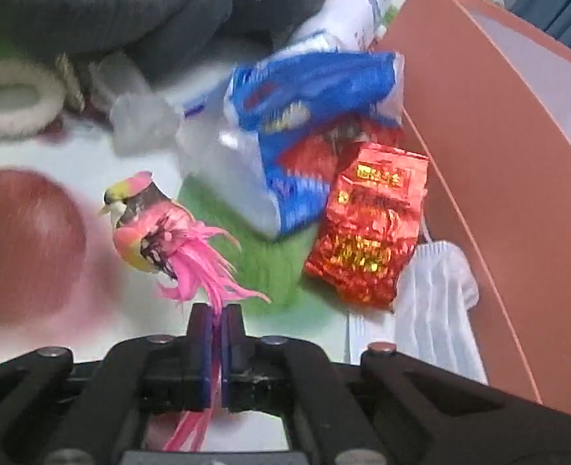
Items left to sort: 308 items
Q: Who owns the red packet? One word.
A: Unknown
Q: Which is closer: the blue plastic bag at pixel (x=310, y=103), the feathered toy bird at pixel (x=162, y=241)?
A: the feathered toy bird
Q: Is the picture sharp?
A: No, it looks soft and blurry in many places.
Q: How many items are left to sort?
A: 308 items
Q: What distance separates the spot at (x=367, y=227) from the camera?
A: approximately 10.3 inches
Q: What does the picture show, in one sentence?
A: A dark gripper reaches over a pale surface holding a small item with pink strands, a shiny red packet, a blue and clear plastic wrapper and other blurry objects.
